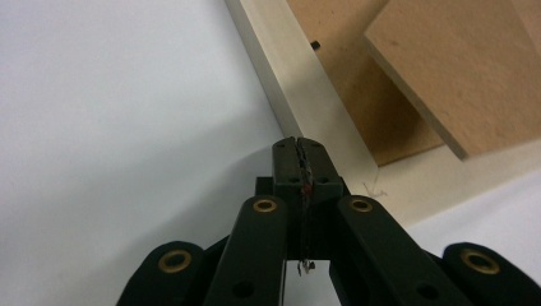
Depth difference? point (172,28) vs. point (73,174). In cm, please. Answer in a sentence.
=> The gap is 3.5 cm.
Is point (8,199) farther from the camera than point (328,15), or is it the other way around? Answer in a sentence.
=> Point (328,15) is the more distant one.
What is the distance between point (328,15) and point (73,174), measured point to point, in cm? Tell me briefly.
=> Estimated: 16.5 cm.
